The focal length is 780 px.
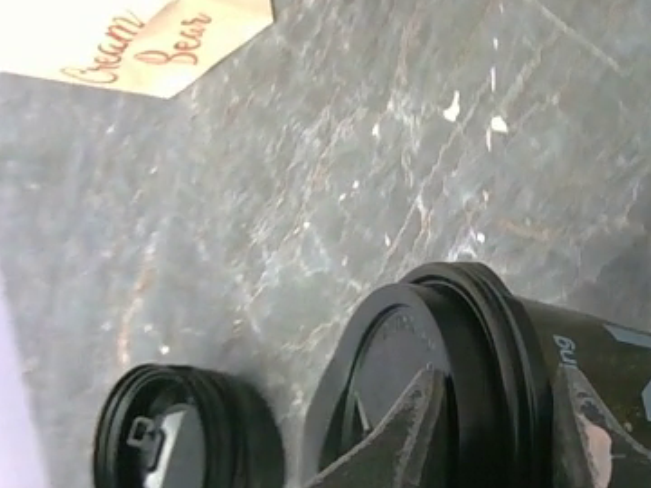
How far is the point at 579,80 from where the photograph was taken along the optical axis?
0.842 feet

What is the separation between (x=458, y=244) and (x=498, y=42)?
0.077 m

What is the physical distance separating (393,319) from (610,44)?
13.1 cm

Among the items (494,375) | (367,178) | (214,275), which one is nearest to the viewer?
(494,375)

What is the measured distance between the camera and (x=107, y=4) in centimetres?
37.4

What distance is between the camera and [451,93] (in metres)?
0.306

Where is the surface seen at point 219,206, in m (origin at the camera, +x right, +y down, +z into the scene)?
(-0.054, -0.019, 0.447)

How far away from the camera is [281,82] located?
400mm

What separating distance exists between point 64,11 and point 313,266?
6.01 inches

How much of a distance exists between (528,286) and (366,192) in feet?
0.324

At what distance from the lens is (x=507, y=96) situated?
0.283m

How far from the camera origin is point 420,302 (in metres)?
0.165

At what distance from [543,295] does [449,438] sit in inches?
5.58

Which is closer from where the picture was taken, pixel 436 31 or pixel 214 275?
pixel 436 31

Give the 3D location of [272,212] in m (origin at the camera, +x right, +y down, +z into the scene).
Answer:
(-0.024, -0.015, 0.407)

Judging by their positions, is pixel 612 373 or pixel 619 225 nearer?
pixel 612 373

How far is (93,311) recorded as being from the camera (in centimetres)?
58.5

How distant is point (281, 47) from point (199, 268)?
136 mm

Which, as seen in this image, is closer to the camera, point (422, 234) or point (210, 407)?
point (422, 234)

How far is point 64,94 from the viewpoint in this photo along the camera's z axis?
0.619 m

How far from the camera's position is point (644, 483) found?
84 mm

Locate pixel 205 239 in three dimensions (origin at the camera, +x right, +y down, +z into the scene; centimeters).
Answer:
(-6.3, -0.2, 46.0)

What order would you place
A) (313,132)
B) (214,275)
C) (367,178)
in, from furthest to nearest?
(214,275)
(313,132)
(367,178)
